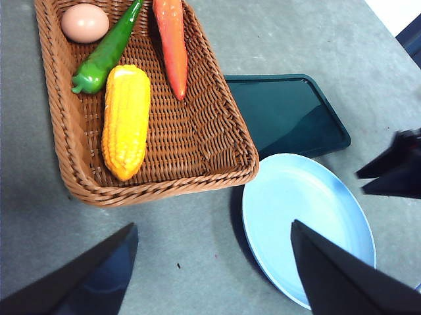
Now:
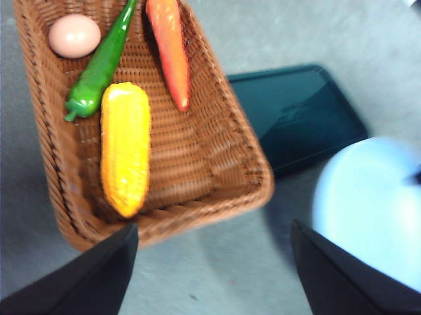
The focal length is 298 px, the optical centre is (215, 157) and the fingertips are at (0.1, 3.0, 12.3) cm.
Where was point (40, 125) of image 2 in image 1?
[51, 89]
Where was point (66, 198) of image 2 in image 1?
[70, 152]
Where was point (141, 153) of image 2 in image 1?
[141, 125]
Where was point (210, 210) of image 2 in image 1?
[203, 181]
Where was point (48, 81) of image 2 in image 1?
[59, 55]
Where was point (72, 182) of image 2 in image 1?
[76, 143]
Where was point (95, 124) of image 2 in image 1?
[98, 102]
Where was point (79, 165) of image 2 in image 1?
[82, 135]
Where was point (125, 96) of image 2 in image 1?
[130, 75]
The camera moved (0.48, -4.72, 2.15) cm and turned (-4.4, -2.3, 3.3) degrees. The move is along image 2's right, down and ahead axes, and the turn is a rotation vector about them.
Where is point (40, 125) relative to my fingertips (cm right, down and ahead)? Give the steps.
Match in image 1: (51, 89)
Lens distortion: small
With the camera's turn undone = (51, 89) rotated by (4.4, 2.3, -3.3) degrees = (59, 75)
Disparity in y = 75 - 125 = -50 px
Pixels from centre = 75 - 157 = -82 px
Depth = (focal length * move down - pixels from centre * move ahead) / disparity = (298 * (-4.72) - (-82) * 2.15) / (-50) = (-1406.56 - (-176.3)) / (-50) = -1230.26 / (-50) = 24.6 cm
Right of the camera ≈ -14.3 cm
Down from the camera ≈ -2.7 cm
Offset = (right, down, depth) - fingertips = (-14.3, -2.7, 24.6) - (0.1, 3.0, 12.3) = (-14.4, -5.7, 12.3) cm
Between the fingers? no
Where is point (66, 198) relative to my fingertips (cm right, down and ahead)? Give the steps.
Match in image 1: (70, 152)
Lens distortion: small
With the camera's turn undone = (70, 152) rotated by (4.4, 2.3, -3.3) degrees = (83, 137)
Disparity in y = 137 - 198 = -61 px
Pixels from centre = 137 - 157 = -20 px
Depth = (focal length * move down - pixels from centre * move ahead) / disparity = (298 * (-4.72) - (-20) * 2.15) / (-61) = (-1406.56 - (-43)) / (-61) = -1363.56 / (-61) = 22.4 cm
Right of the camera = (x - centre x) * depth / focal length = (66 - 215) * 22.4 / 298 = -11.2 cm
Down from the camera = (y - centre y) * depth / focal length = (198 - 157) * 22.4 / 298 = 3.1 cm
Offset = (right, down, depth) - fingertips = (-11.2, 3.1, 22.4) - (0.1, 3.0, 12.3) = (-11.3, 0.1, 10.1) cm
Between the fingers? no
